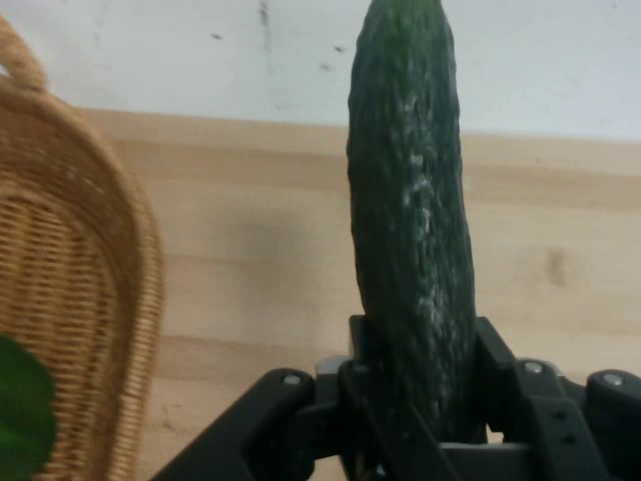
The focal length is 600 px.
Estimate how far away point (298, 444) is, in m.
0.129
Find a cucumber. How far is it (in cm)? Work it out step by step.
Pixel: (411, 234)
Endpoints: (352, 226), (465, 216)
Size in the image = √((465 - 352)² + (226 - 216)²) = 113 px
Actual size ≈ 3.1 cm
Depth = focal length × actual size / size in the image = 600 × 3.1 / 113 = 16.5 cm
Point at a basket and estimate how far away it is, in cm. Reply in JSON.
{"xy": [81, 268], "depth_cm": 35.4}
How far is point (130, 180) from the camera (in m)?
0.294
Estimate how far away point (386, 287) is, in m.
0.152
